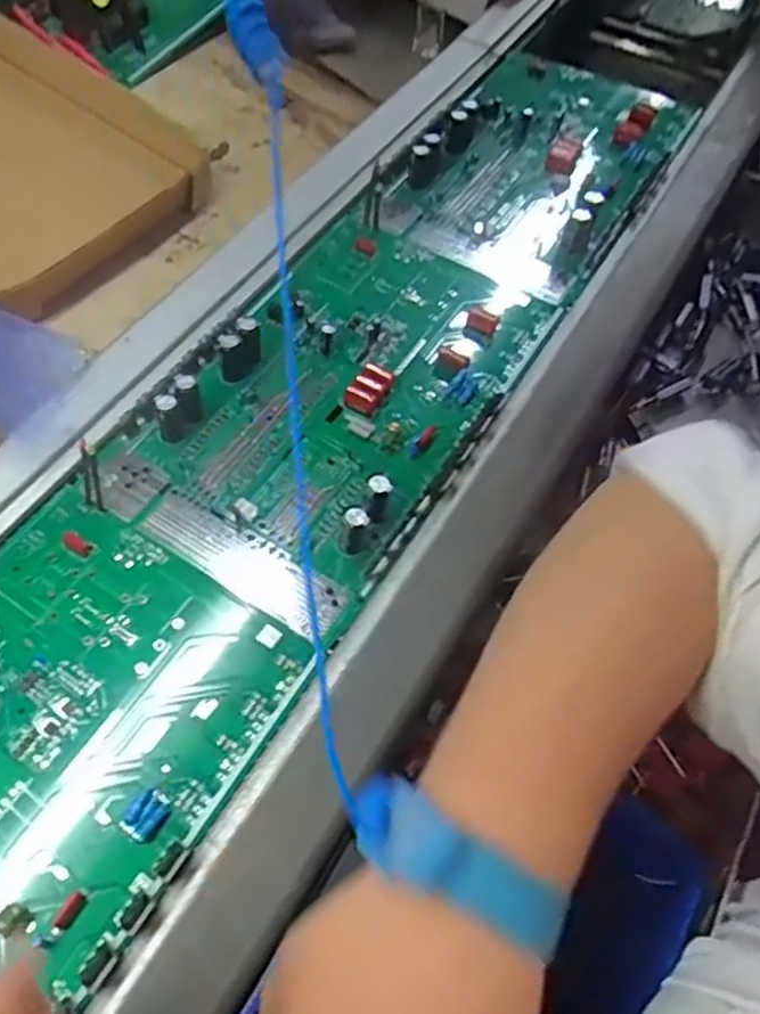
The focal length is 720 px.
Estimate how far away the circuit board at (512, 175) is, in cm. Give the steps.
Endpoints: (592, 73), (468, 270)
Physical size ≈ 19.0 cm
Apparent size = √((592 − 468)² + (270 − 73)²) = 233 px
Depth = focal length × physical size ÷ apparent size = 720 × 19.0 ÷ 233 = 58.7 cm
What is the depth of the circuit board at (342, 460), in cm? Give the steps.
Endpoints: (428, 250), (201, 570)
Physical size ≈ 25.0 cm
Apparent size = √((428 − 201)² + (570 − 250)²) = 392 px
Depth = focal length × physical size ÷ apparent size = 720 × 25.0 ÷ 392 = 45.9 cm
